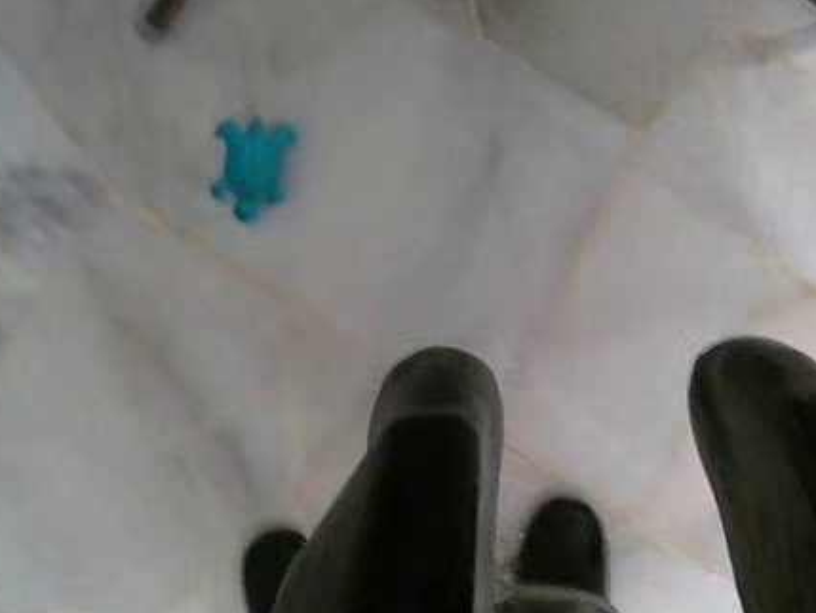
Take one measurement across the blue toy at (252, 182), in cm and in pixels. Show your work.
Real span ≈ 9.1 cm
Edges: (250, 222), (256, 119)
Span in pixels = √((256 - 250)² + (222 - 119)²) = 103 px
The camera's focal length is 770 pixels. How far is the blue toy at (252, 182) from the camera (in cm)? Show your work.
Distance = focal length · real span / span in pixels = 770 · 9.1 / 103 = 68.0 cm
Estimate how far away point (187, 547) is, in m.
0.661
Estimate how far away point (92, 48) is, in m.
0.708
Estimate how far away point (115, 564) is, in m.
0.665
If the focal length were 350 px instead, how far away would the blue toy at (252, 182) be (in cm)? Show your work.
Distance = focal length · real span / span in pixels = 350 · 9.1 / 103 = 30.9 cm
